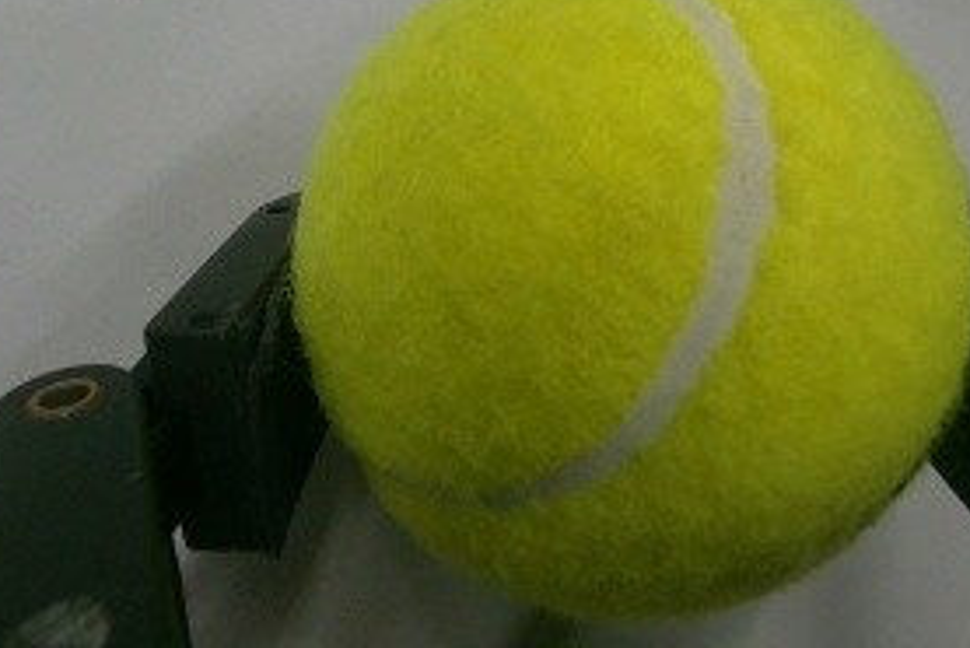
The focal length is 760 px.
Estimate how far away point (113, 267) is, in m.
0.104
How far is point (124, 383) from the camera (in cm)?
6.9
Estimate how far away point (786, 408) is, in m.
0.044
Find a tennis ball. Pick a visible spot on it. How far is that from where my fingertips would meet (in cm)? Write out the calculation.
Where the fingertips would meet: at (589, 241), depth ≈ 11.2 cm
Tennis ball: at (639, 250), depth ≈ 4.3 cm
Forward = object depth - fingertip depth = 4.3 - 11.2 = -6.9 cm
Right of the fingertips ≈ -0.3 cm
Down from the fingertips ≈ -0.1 cm
Distance = √(forward² + right² + down²) = √((-6.9)² + (-0.3)² + (-0.1)²) = 6.9 cm
